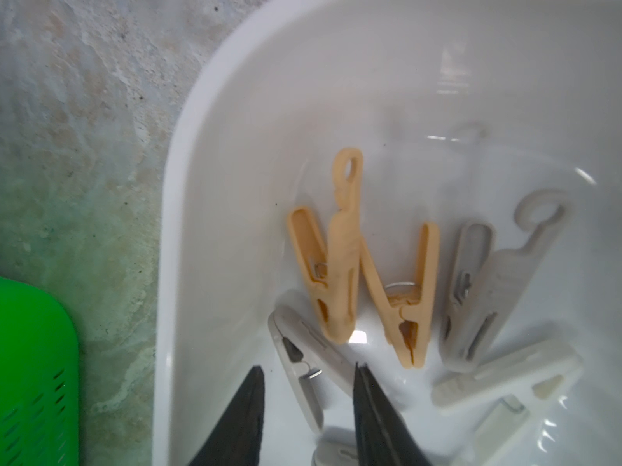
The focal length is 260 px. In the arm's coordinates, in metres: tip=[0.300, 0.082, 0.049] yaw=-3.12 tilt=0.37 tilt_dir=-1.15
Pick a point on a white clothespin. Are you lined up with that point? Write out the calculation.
White clothespin: pixel (529, 377)
Spot straight below the gripper: (325, 342)
Error right in the image ≈ 0.087 m
Error up in the image ≈ -0.007 m
Image right, in the arm's axes = (cos(yaw), sin(yaw)) = (cos(-3.12), sin(-3.12)) = (-1.000, -0.022)
Image up, in the arm's axes = (-sin(yaw), cos(yaw)) = (0.022, -1.000)
Move = error right * image right + error up * image up = 0.087 * (-1.000, -0.022) + (-0.007) * (0.022, -1.000) = (-0.087, 0.005) m
Goal = tip + move = (0.300, 0.082) + (-0.087, 0.005) = (0.213, 0.087) m
Distance to move = sqrt((-0.087)^2 + 0.005^2) = 0.087 m
Lined up (within 0.02 m)? 0.087 >= 0.02, so no
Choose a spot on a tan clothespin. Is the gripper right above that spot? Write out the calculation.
Tan clothespin: pixel (404, 309)
Spot straight below the gripper: (325, 342)
Error right in the image ≈ 0.034 m
Error up in the image ≈ 0.019 m
Image right, in the arm's axes = (cos(yaw), sin(yaw)) = (cos(-3.12), sin(-3.12)) = (-1.000, -0.022)
Image up, in the arm's axes = (-sin(yaw), cos(yaw)) = (0.022, -1.000)
Move = error right * image right + error up * image up = 0.034 * (-1.000, -0.022) + 0.019 * (0.022, -1.000) = (-0.034, -0.020) m
Goal = tip + move = (0.300, 0.082) + (-0.034, -0.020) = (0.266, 0.062) m
Distance to move = sqrt((-0.034)^2 + (-0.020)^2) = 0.039 m
Lined up (within 0.02 m)? 0.039 >= 0.02, so no
